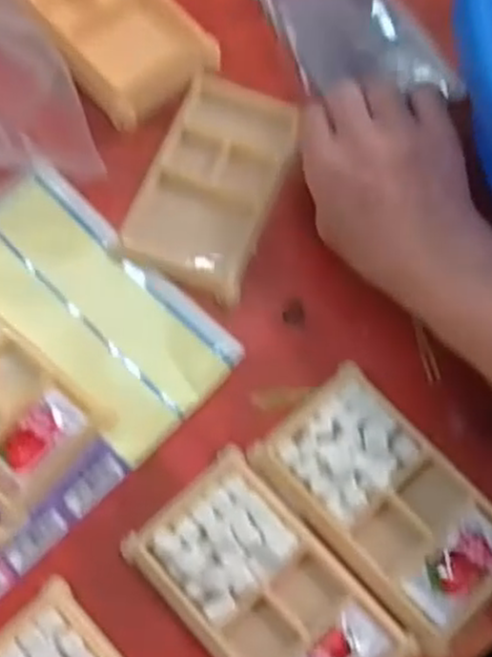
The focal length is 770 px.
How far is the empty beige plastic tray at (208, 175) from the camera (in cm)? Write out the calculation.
Endpoints: (251, 90), (172, 278)
True size ≈ 12.3 cm
Size in pixels = √((251 - 172)² + (278 - 90)²) = 204 px
Distance from the camera = focal length · true size / size in pixels = 770 · 12.3 / 204 = 46.4 cm
